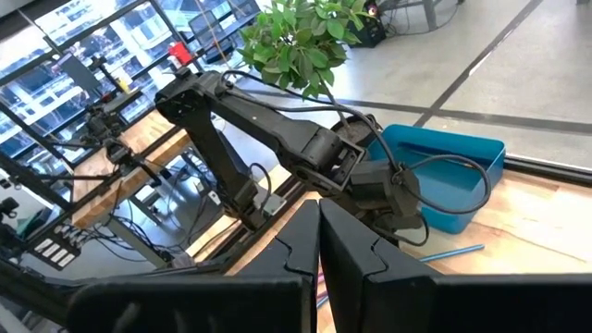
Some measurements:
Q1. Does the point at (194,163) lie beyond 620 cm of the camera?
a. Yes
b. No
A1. b. No

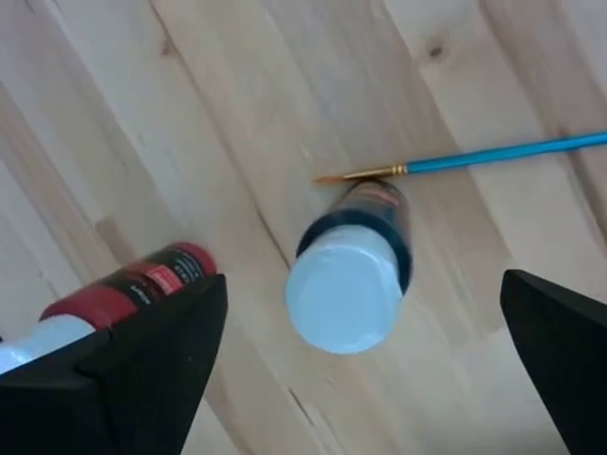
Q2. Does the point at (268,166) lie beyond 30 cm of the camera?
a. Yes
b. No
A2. b. No

